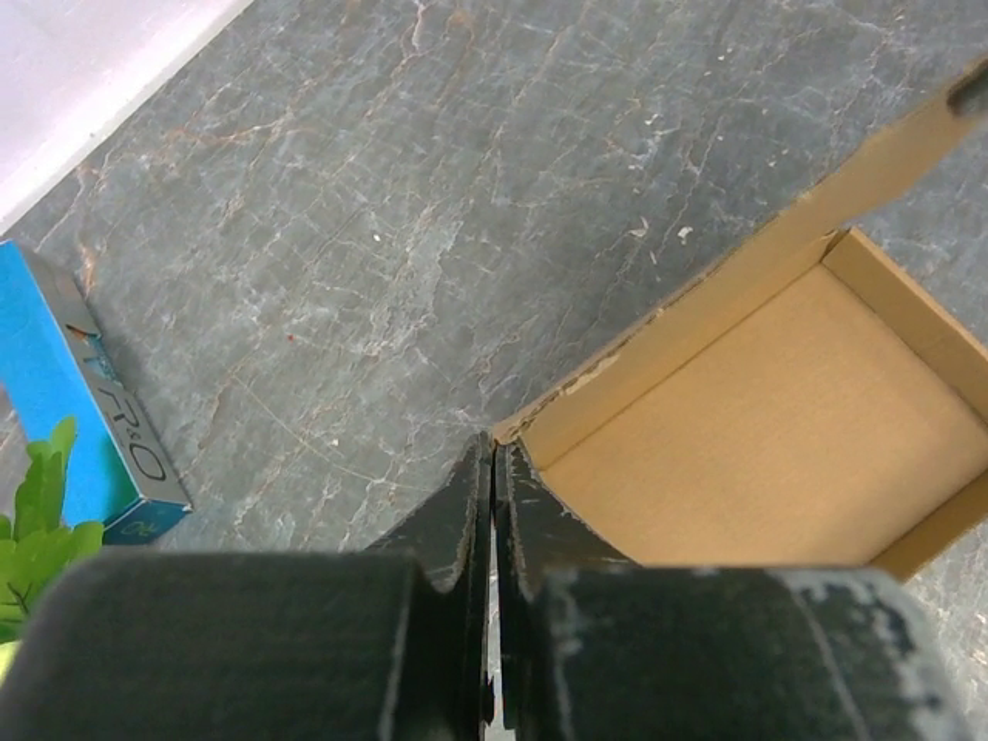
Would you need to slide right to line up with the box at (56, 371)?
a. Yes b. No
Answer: b. No
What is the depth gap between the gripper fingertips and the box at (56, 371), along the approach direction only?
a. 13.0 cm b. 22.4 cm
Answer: a. 13.0 cm
